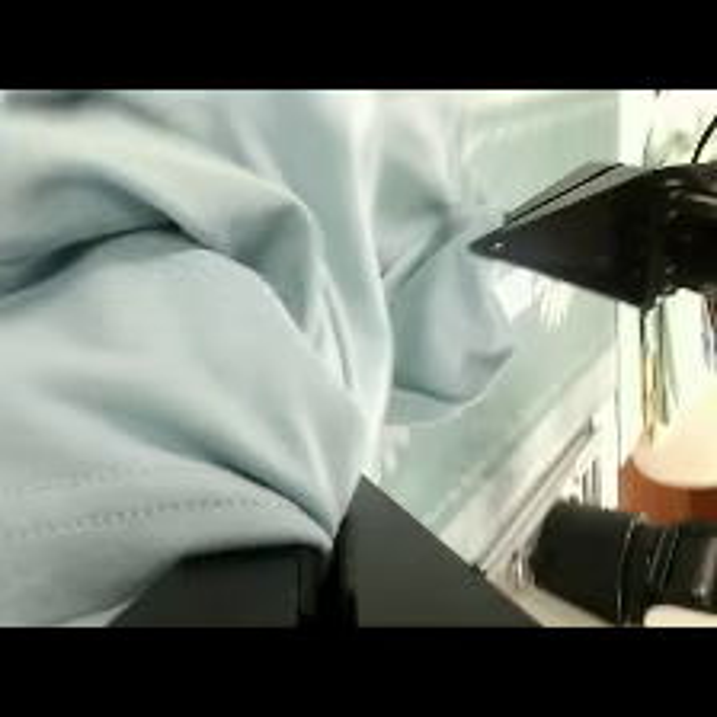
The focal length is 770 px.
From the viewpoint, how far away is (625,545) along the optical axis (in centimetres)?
59.9

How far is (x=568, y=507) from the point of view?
2.162 ft

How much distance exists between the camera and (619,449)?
843 mm

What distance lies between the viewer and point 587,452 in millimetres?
754

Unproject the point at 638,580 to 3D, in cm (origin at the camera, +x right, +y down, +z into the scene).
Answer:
(22.9, 15.8, 57.7)

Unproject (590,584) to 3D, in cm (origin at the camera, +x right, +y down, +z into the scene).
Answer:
(20.1, 16.7, 60.1)

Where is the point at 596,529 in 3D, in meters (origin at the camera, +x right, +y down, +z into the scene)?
(0.213, 0.129, 0.622)

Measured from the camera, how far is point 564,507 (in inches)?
26.05

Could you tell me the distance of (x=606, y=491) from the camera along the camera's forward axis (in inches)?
32.06

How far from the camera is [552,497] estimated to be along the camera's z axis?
683 mm

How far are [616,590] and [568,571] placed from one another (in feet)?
0.139

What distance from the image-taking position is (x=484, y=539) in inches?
22.58

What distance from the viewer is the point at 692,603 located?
21.40 inches
